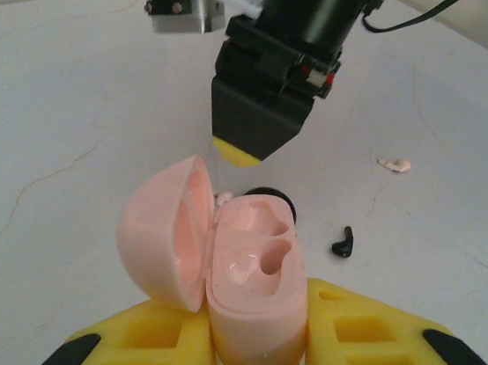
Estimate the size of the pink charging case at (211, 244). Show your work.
Real size: about 4.5 cm
Opposite edges: (144, 183), (305, 329)
Size in pixels = sqrt((305 - 144)^2 + (329 - 183)^2) = 217 px
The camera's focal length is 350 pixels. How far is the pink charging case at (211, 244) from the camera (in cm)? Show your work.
Distance from the camera = focal length * real size / size in pixels = 350 * 4.5 / 217 = 7.3 cm
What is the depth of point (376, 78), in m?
0.471
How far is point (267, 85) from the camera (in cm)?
20.5
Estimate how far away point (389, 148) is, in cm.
38.1
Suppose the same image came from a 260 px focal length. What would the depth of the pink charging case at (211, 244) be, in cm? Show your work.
Distance from the camera = focal length * real size / size in pixels = 260 * 4.5 / 217 = 5.4 cm
